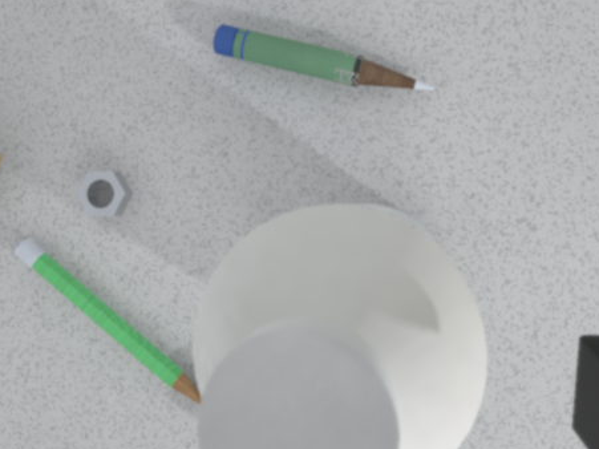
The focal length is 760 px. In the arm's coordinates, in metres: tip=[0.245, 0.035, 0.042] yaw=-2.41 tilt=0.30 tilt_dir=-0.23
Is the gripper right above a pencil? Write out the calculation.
Pencil: pixel (106, 319)
Spot straight below the gripper: (308, 328)
Error right in the picture ≈ -0.100 m
Error up in the picture ≈ -0.018 m
Picture right, in the arm's axes = (cos(yaw), sin(yaw)) = (cos(-2.41), sin(-2.41)) = (-0.744, -0.668)
Picture up, in the arm's axes = (-sin(yaw), cos(yaw)) = (0.668, -0.744)
Move = error right * picture right + error up * picture up = -0.100 * (-0.744, -0.668) + (-0.018) * (0.668, -0.744) = (0.062, 0.080) m
New position = tip + move = (0.245, 0.035) + (0.062, 0.080) = (0.307, 0.115) m
Distance to move = sqrt(0.062^2 + 0.080^2) = 0.101 m
Lined up (within 0.02 m)? 0.101 >= 0.02, so no
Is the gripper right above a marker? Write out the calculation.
Marker: pixel (308, 59)
Spot straight below the gripper: (308, 328)
Error right in the picture ≈ -0.014 m
Error up in the picture ≈ 0.089 m
Picture right, in the arm's axes = (cos(yaw), sin(yaw)) = (cos(-2.41), sin(-2.41)) = (-0.744, -0.668)
Picture up, in the arm's axes = (-sin(yaw), cos(yaw)) = (0.668, -0.744)
Move = error right * picture right + error up * picture up = -0.014 * (-0.744, -0.668) + 0.089 * (0.668, -0.744) = (0.070, -0.057) m
New position = tip + move = (0.245, 0.035) + (0.070, -0.057) = (0.315, -0.022) m
Distance to move = sqrt(0.070^2 + (-0.057)^2) = 0.090 m
Lined up (within 0.02 m)? 0.090 >= 0.02, so no
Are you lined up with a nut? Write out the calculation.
Nut: pixel (90, 193)
Spot straight below the gripper: (308, 328)
Error right in the picture ≈ -0.109 m
Error up in the picture ≈ 0.035 m
Picture right, in the arm's axes = (cos(yaw), sin(yaw)) = (cos(-2.41), sin(-2.41)) = (-0.744, -0.668)
Picture up, in the arm's axes = (-sin(yaw), cos(yaw)) = (0.668, -0.744)
Move = error right * picture right + error up * picture up = -0.109 * (-0.744, -0.668) + 0.035 * (0.668, -0.744) = (0.104, 0.047) m
New position = tip + move = (0.245, 0.035) + (0.104, 0.047) = (0.349, 0.082) m
Distance to move = sqrt(0.104^2 + 0.047^2) = 0.114 m
Lined up (within 0.02 m)? 0.114 >= 0.02, so no
